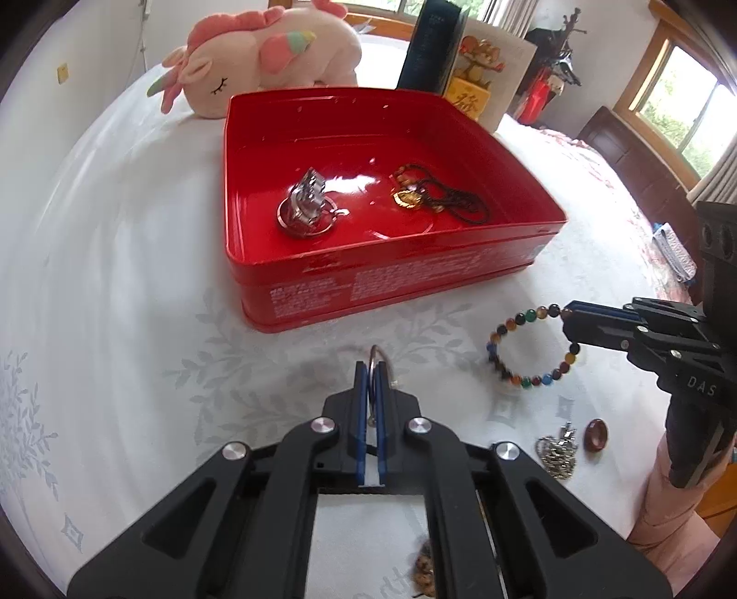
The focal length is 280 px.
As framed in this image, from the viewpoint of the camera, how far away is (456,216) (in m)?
0.255

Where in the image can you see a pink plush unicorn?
(262, 55)

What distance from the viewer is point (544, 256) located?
25.7 centimetres

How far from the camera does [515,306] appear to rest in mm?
215

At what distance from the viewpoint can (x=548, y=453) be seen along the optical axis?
0.154m

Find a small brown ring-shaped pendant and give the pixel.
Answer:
(595, 434)

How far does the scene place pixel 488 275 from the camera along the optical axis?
21.2 centimetres

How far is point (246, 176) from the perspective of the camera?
0.761ft

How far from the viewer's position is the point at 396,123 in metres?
0.300

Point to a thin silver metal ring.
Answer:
[378,357]

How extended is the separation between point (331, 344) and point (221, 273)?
0.093 m

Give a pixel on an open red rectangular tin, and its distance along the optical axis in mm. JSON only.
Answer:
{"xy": [258, 184], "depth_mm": 230}

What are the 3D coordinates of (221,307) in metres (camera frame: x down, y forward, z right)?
(0.002, 0.167, -0.096)

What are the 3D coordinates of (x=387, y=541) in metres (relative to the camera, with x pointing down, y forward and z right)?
(0.133, 0.116, 0.010)

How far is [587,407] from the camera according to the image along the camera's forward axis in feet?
0.583

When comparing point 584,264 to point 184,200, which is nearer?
point 184,200

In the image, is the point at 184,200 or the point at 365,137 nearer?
the point at 184,200

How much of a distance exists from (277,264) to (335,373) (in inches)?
3.06

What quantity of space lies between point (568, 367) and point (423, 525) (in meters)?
0.127

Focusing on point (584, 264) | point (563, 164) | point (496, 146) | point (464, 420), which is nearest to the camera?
point (464, 420)

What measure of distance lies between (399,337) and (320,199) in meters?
0.118
